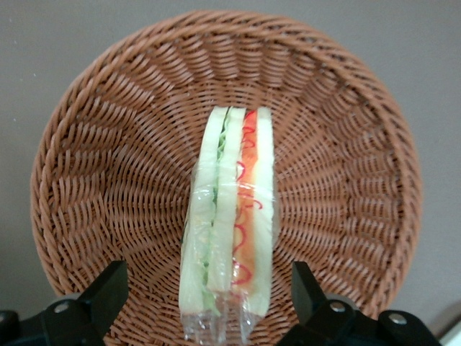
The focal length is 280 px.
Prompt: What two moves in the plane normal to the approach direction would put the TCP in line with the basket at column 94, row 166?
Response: 10.3 centimetres left, then 4.9 centimetres up

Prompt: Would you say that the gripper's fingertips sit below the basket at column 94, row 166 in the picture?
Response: yes

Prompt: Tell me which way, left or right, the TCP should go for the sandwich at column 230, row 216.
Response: right

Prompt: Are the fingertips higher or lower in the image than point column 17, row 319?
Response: higher

